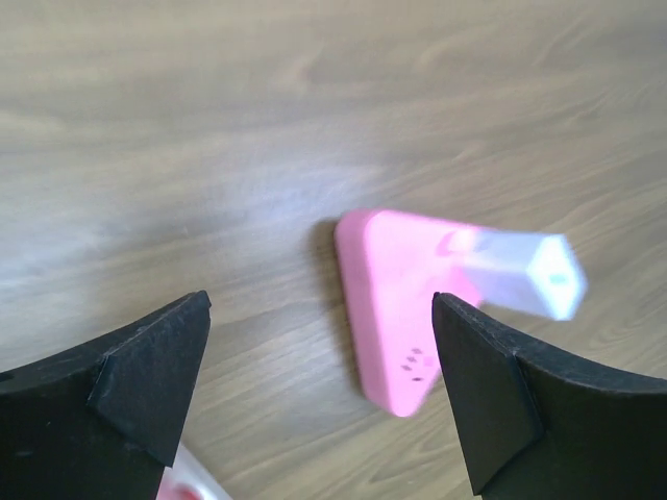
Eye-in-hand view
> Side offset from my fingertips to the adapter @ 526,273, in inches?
4.5 in to the right, roughly.
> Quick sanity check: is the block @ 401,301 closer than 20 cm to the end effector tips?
yes
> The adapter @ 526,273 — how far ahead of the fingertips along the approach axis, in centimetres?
About 5.6 cm, forward only.
